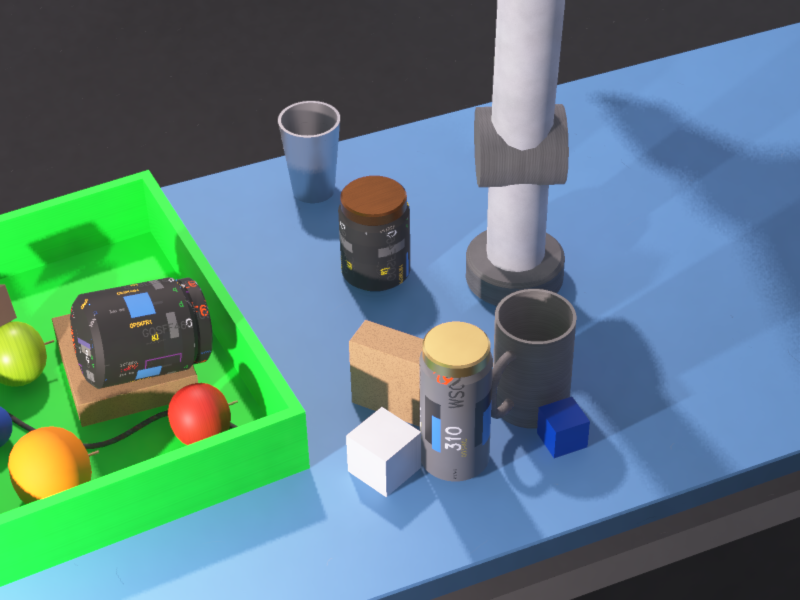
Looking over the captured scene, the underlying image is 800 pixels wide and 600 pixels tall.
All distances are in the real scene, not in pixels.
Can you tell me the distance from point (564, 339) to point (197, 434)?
0.34m

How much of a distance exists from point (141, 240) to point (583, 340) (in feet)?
1.60

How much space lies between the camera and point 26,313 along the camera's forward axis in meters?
1.61

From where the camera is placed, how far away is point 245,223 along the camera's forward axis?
1722 mm

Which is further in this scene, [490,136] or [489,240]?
[489,240]

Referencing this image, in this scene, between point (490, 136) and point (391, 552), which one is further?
point (490, 136)

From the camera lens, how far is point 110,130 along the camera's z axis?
316.7cm

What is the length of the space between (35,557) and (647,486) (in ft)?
1.79

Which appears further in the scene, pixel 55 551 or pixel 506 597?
pixel 55 551

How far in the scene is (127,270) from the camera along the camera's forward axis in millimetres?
1662

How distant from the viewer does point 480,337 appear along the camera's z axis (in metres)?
1.37

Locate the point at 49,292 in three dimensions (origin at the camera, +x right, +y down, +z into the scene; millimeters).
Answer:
(-363, -8, 1638)

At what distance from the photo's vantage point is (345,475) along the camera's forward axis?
1.45 metres

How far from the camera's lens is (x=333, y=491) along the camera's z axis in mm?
1435

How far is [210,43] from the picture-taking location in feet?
11.15

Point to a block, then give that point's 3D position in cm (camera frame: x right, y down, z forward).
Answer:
[563,427], at (14.9, 11.6, 144.2)

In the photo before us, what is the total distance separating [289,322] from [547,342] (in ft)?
1.01

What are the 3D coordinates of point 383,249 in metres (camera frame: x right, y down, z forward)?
(-0.017, -0.051, 1.592)
